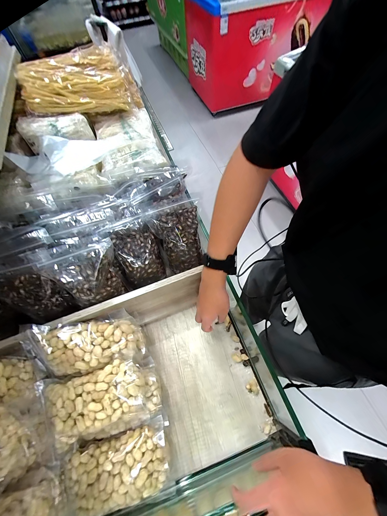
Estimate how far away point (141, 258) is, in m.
0.48
